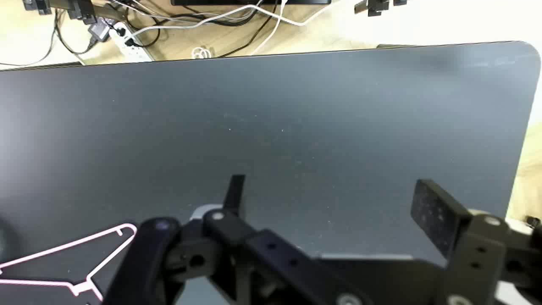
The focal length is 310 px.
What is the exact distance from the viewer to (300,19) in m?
1.338

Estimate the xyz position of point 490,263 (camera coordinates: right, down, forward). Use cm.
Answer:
(6.1, 3.0, 8.6)

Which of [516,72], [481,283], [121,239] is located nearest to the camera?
[481,283]

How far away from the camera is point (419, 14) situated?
1325 millimetres

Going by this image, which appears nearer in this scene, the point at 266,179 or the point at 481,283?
the point at 481,283

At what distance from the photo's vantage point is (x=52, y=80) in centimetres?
56.7

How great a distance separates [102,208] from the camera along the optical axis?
0.653m

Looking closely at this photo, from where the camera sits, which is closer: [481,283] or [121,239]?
[481,283]

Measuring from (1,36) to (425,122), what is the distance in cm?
164.7

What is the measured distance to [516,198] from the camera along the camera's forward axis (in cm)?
146.8

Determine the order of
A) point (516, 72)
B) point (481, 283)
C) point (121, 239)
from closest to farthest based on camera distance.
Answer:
1. point (481, 283)
2. point (516, 72)
3. point (121, 239)

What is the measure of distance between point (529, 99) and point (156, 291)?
0.725 meters

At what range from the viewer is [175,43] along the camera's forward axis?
136.2 cm

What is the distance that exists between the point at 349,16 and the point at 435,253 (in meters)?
1.035

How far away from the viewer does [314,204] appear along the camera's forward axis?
649 millimetres

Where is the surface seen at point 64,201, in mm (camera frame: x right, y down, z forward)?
(-433, 97, 647)

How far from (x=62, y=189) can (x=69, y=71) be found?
0.798 feet

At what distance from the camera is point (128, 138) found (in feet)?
1.978

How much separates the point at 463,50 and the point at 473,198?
300mm

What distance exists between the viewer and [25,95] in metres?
0.575

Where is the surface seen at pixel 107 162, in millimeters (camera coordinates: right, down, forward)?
(-329, 17, 619)

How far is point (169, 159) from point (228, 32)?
2.979 ft
